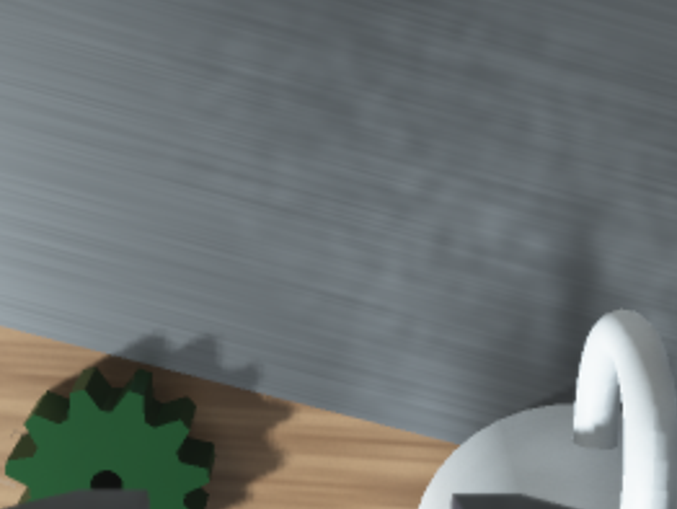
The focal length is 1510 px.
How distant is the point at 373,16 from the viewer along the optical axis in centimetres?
33.6

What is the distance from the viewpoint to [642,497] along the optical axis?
0.272m

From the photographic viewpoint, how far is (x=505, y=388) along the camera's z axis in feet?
1.170

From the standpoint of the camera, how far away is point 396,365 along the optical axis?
355 millimetres

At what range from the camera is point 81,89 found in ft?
1.116

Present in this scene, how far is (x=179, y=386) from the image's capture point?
35.9 centimetres

